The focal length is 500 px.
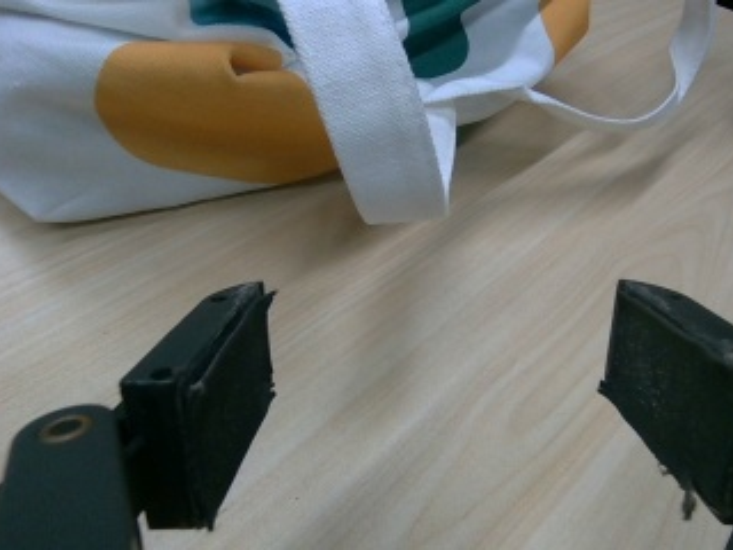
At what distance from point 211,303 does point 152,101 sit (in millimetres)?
106

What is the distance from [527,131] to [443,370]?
17.1cm

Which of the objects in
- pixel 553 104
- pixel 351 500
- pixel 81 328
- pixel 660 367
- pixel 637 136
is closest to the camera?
pixel 660 367

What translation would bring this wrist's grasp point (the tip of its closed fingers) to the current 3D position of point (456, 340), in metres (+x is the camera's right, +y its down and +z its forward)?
(0.016, 0.016, 0.068)

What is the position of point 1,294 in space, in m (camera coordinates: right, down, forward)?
(-0.127, 0.007, 0.181)

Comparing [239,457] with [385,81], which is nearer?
[239,457]

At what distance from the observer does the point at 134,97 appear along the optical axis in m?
0.17

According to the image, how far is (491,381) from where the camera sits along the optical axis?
17.1 centimetres

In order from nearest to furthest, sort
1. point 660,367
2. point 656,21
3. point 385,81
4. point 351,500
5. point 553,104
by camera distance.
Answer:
point 660,367
point 385,81
point 351,500
point 553,104
point 656,21

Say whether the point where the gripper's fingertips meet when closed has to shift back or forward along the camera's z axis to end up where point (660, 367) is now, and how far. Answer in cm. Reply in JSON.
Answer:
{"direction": "back", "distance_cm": 3.4}

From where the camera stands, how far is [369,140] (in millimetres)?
119

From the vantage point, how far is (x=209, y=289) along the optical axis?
18.9 cm

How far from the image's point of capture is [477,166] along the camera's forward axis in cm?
25.3

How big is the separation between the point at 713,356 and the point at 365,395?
0.11m

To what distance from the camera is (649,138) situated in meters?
0.29

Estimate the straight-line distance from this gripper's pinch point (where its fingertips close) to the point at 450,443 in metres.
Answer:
0.06

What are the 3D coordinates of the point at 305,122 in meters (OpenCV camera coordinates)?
(-0.021, -0.054, 0.179)

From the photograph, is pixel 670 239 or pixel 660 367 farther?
pixel 670 239

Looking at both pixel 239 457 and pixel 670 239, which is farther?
pixel 670 239

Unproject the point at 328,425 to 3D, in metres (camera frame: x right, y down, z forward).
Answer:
(-0.012, 0.047, 0.157)

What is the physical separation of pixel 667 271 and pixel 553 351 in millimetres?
79

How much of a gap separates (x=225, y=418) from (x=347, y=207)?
0.513ft

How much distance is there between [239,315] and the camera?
0.09 metres

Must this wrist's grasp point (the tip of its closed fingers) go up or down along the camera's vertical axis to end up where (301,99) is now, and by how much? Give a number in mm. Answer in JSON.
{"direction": "up", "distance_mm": 66}

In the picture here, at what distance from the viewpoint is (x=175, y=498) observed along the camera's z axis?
2.76 inches

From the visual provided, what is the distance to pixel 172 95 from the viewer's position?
0.531 ft

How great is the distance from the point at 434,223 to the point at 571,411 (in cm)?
9.8
